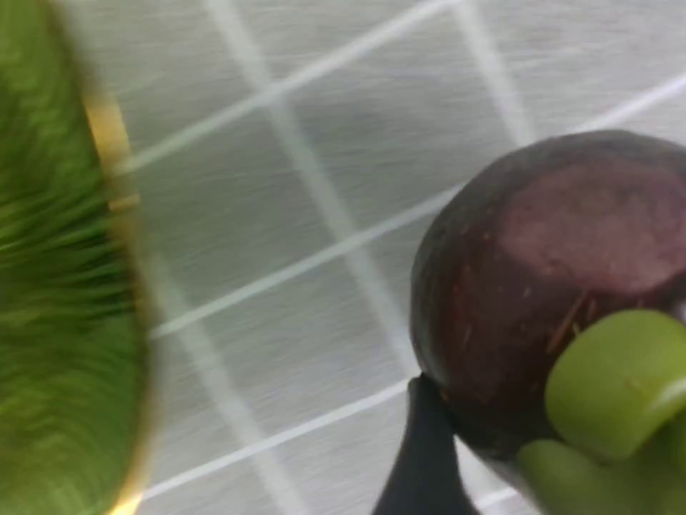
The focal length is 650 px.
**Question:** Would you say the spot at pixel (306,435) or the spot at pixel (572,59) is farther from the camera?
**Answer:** spot at pixel (306,435)

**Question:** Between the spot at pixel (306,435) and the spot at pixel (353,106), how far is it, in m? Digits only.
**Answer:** 0.09

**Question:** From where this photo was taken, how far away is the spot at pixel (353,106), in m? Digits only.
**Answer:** 0.16

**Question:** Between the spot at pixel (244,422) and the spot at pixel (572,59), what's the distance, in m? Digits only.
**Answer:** 0.12

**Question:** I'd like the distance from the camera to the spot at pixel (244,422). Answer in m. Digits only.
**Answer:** 0.18

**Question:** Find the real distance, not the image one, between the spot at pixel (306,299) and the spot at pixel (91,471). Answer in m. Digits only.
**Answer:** 0.07

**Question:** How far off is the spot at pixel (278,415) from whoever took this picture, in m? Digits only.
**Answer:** 0.18

